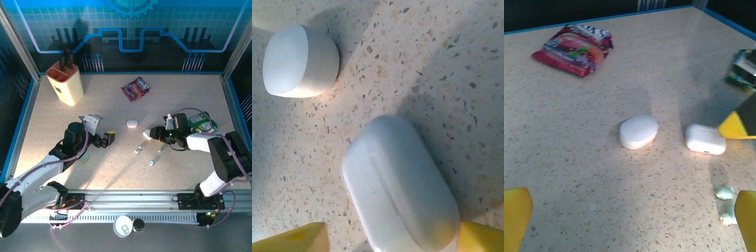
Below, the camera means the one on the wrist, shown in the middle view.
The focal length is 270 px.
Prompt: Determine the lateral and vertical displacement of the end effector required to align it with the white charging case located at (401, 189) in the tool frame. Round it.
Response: Right 0 cm, then up 1 cm.

